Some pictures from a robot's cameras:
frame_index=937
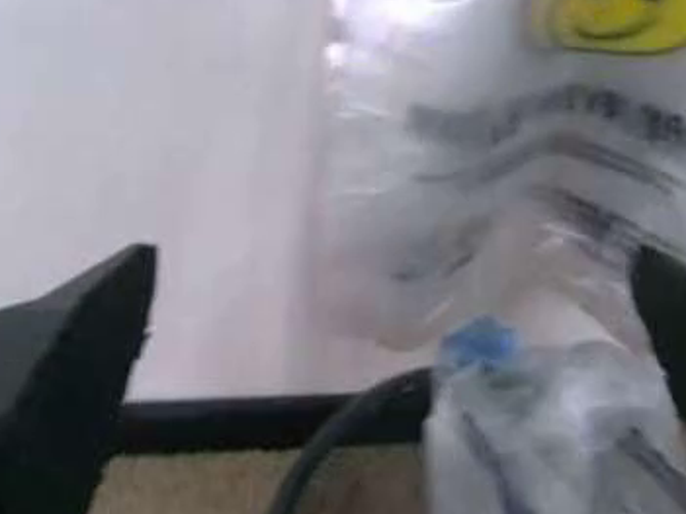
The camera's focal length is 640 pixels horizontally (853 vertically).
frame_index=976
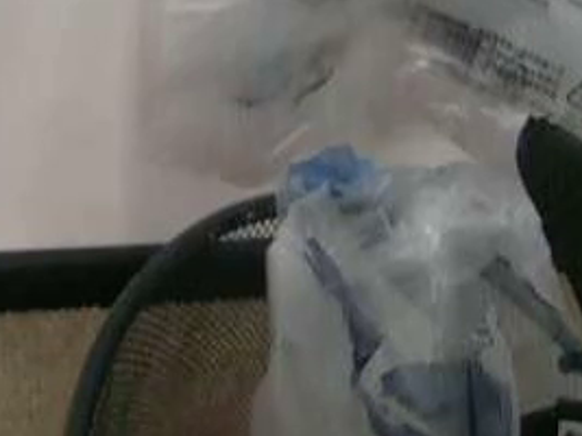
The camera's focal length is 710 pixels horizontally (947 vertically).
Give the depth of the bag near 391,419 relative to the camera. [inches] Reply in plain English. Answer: The bag near 391,419 sits 9.2 inches from the camera.
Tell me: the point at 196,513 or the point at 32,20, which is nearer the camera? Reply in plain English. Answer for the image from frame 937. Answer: Of the point at 196,513 and the point at 32,20, nearest the camera position is the point at 32,20.
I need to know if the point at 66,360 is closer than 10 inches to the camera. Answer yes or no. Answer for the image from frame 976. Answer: No.
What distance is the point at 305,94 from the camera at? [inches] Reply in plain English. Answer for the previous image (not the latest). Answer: Looking through the camera, the point at 305,94 is about 15.7 inches away.
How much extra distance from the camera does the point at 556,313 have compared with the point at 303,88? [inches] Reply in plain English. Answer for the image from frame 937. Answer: The range offset of the point at 556,313 beyond the point at 303,88 is 3.6 inches.
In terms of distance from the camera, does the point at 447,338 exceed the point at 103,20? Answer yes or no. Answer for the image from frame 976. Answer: No.
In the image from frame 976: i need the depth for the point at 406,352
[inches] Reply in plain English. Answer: The photo places the point at 406,352 at a depth of 9.9 inches.
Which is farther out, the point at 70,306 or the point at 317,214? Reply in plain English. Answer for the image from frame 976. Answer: Out of the point at 70,306 and the point at 317,214, the one further from the camera is the point at 70,306.
